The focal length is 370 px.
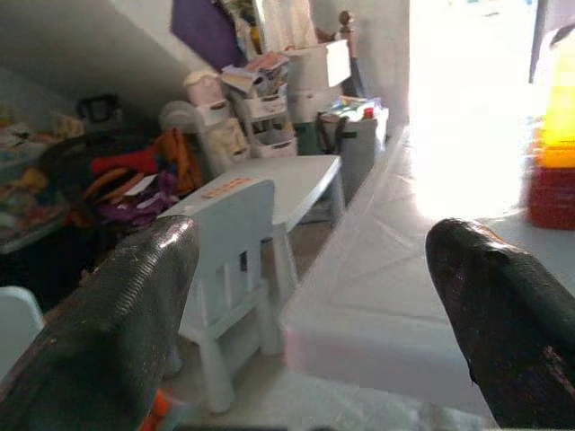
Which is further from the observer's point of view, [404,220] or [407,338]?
[404,220]

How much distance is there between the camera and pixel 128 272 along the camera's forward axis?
66 mm

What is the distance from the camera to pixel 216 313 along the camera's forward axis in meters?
0.974

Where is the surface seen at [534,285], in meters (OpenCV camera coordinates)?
(0.043, 0.012, 0.065)

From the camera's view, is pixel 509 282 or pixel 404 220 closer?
pixel 509 282

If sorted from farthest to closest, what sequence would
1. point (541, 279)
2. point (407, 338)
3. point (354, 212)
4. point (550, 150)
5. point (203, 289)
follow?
point (203, 289) → point (354, 212) → point (550, 150) → point (407, 338) → point (541, 279)

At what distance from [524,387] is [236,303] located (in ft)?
3.301

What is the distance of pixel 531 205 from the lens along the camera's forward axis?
0.352 metres

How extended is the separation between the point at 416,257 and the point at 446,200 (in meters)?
0.143

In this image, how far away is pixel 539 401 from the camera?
0.062 m

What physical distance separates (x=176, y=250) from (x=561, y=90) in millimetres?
358

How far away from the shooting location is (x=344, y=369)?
257 millimetres

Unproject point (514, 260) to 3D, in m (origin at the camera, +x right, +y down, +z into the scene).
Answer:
(0.043, 0.009, 0.070)

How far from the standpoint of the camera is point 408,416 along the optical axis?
955 mm

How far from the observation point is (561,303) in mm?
61

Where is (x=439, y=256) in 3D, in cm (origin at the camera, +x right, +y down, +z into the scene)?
(3.9, 1.1, 9.5)

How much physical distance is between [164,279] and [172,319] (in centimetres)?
1.1

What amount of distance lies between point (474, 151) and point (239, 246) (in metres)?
0.598

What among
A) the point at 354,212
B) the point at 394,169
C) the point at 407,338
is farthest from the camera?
the point at 394,169

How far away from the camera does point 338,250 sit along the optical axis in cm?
36.2

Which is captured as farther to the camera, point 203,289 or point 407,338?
point 203,289

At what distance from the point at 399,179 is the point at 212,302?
62.0cm

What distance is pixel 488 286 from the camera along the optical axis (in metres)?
0.073
